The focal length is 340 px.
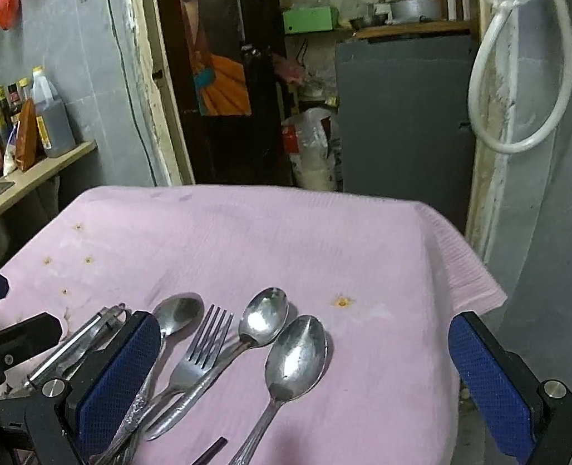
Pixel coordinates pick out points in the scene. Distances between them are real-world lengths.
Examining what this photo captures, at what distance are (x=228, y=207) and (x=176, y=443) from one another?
0.816 ft

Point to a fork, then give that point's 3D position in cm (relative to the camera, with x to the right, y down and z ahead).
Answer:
[196, 354], at (-6.2, 8.4, 21.9)

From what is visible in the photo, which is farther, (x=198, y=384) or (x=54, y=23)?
(x=54, y=23)

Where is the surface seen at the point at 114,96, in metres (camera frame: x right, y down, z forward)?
(-0.413, -0.318, 0.698)

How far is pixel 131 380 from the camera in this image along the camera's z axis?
8.6 cm

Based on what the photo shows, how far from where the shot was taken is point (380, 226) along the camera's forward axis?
0.306 meters

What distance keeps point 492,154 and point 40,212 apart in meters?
1.148

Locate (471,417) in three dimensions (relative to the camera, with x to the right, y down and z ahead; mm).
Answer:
(521, 540, 774)

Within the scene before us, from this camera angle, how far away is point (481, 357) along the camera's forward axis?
0.081m

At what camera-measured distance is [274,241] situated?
0.309 metres

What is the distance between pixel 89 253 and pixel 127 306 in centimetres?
11.4

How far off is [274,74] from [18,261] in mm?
1300

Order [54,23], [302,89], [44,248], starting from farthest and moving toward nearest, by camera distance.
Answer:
[302,89], [54,23], [44,248]

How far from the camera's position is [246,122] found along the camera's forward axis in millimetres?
1510

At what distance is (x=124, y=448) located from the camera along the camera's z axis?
160 mm

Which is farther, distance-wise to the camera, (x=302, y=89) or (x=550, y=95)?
(x=302, y=89)

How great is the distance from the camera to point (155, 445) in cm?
16.3

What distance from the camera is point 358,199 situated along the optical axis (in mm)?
344
